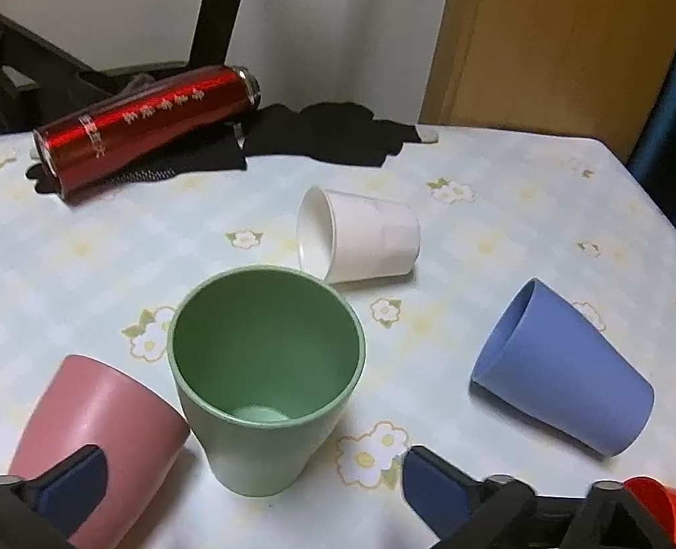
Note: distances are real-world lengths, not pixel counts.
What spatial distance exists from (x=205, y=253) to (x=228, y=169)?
0.104m

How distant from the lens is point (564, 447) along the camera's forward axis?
0.905ft

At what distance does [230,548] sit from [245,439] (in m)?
0.093

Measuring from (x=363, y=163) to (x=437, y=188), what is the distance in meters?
0.070

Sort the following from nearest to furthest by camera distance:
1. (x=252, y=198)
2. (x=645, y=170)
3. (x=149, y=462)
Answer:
(x=149, y=462) < (x=252, y=198) < (x=645, y=170)

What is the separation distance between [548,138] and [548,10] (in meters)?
0.161

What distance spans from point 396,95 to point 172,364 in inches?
26.29

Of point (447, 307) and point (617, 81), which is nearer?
point (447, 307)

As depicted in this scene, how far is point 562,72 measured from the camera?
519mm

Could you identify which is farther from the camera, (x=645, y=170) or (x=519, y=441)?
(x=645, y=170)

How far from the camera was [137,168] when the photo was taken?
0.381 meters

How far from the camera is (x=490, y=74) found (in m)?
0.520

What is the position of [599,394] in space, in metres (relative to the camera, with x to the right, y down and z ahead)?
(0.150, 0.062, 0.246)

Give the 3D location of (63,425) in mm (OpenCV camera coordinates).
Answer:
(-111, 60, 172)

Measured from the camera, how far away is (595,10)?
0.458m

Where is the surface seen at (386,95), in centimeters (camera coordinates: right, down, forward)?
(8.6, -29.5, 77.8)

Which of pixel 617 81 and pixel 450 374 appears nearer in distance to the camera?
pixel 450 374

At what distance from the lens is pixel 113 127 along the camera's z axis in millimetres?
347

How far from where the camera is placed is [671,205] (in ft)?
1.930

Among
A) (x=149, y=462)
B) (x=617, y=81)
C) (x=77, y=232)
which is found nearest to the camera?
(x=149, y=462)

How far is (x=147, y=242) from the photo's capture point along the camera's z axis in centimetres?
33.9

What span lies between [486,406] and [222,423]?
19.1cm

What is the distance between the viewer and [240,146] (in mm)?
434
